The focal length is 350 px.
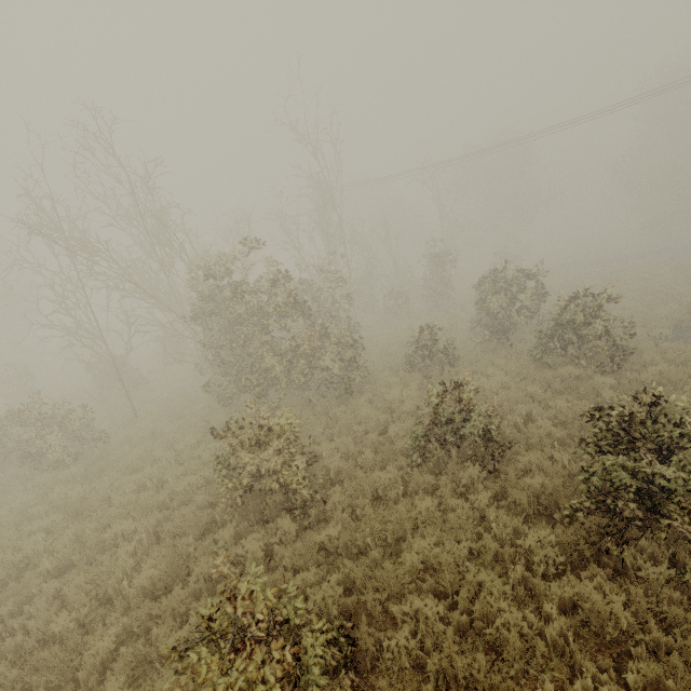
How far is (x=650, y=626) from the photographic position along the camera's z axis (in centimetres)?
434

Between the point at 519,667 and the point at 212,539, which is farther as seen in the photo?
the point at 212,539

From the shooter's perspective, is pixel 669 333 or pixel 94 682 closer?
pixel 94 682

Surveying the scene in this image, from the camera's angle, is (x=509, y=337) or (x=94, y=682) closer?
(x=94, y=682)

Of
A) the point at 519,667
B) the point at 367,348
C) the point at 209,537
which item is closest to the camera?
the point at 519,667

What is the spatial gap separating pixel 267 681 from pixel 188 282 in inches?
490

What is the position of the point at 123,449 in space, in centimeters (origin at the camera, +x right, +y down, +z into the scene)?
(-806, 379, 1255)

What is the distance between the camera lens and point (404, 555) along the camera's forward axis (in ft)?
19.6

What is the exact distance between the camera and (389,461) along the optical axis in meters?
8.81

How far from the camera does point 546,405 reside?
998 cm

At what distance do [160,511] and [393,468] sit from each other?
627 centimetres

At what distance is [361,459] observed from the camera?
29.5 feet

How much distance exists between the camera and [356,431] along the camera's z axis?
10.6 metres

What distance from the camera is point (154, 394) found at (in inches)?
739

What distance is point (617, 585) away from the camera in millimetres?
5105

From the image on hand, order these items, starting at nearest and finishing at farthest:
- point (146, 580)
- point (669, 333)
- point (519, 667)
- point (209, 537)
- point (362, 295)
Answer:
1. point (519, 667)
2. point (146, 580)
3. point (209, 537)
4. point (669, 333)
5. point (362, 295)

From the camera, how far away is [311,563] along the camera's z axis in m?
6.42

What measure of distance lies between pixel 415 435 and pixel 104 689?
6539mm

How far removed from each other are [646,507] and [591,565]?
5.21ft

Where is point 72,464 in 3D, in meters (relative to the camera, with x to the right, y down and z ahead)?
(-9.78, 4.28, 12.40)

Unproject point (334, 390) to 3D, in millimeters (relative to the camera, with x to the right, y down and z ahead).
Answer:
(-459, 1814, 13984)
